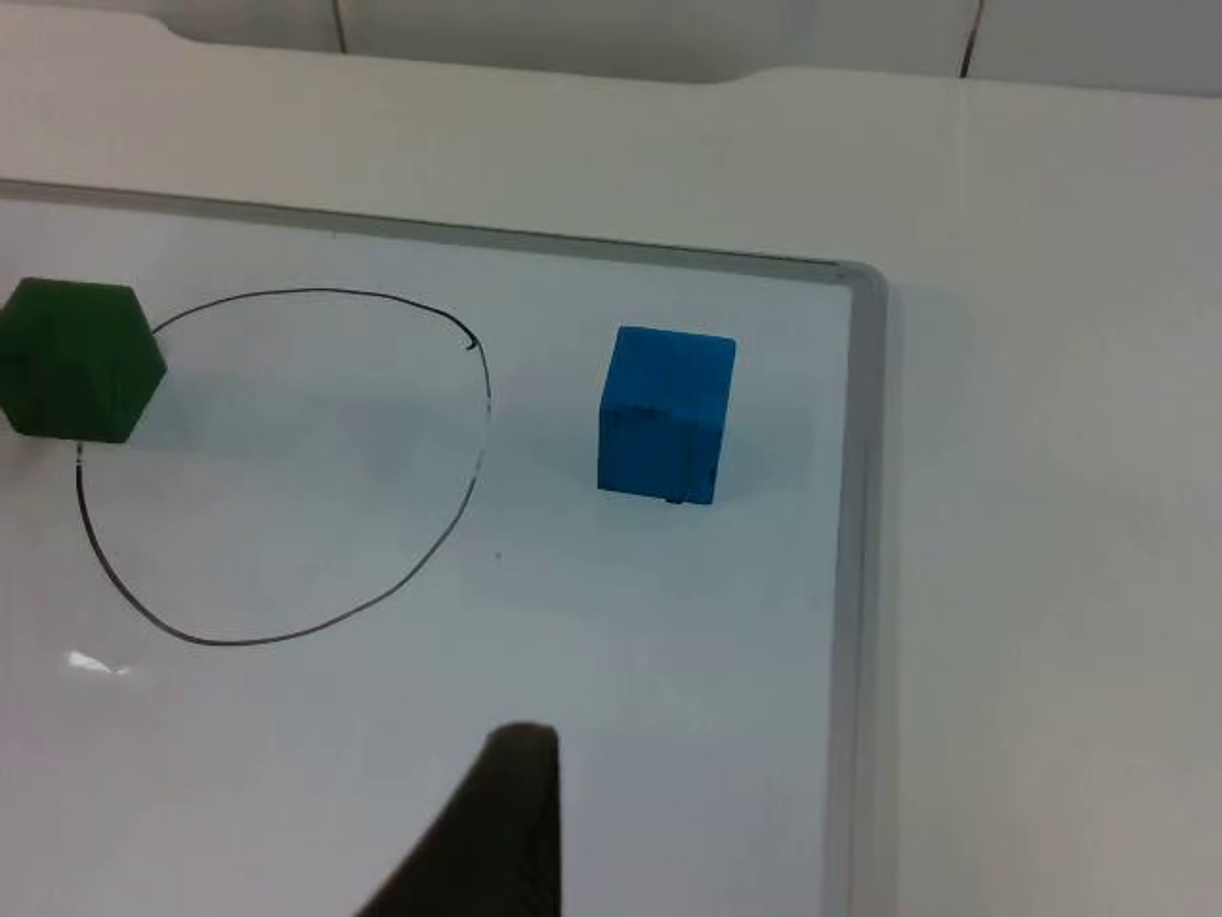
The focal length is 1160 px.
**Question:** How far away does the blue cube @ 663,405 sit from the point where this was shot?
**Answer:** 457 mm

**Question:** will need to grip the blue cube @ 663,405, how wide is it
**Answer:** 49 mm

**Question:** Taking depth into account, what's the distance between the blue cube @ 663,405 and the green cube @ 83,367?
**Answer:** 238 mm

**Question:** What's the depth of the board in this frame?
**Answer:** 513 mm

